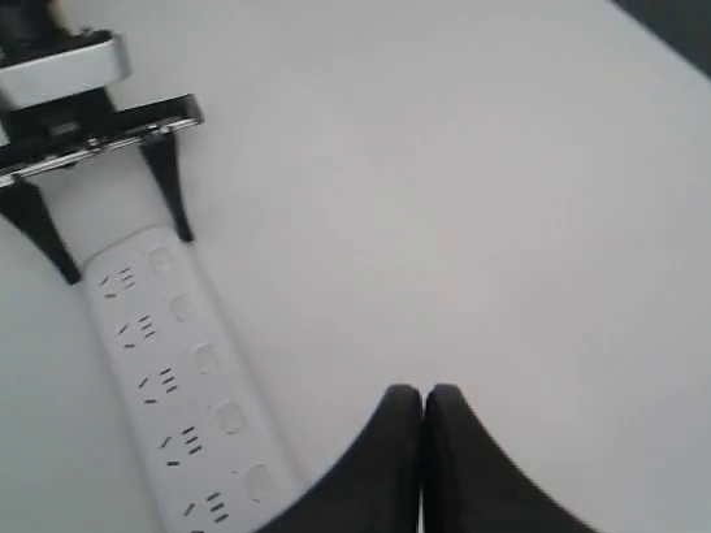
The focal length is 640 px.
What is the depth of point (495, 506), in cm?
7.4
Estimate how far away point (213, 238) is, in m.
0.463
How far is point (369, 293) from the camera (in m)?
0.427
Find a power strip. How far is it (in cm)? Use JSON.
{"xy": [150, 377], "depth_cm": 39.2}
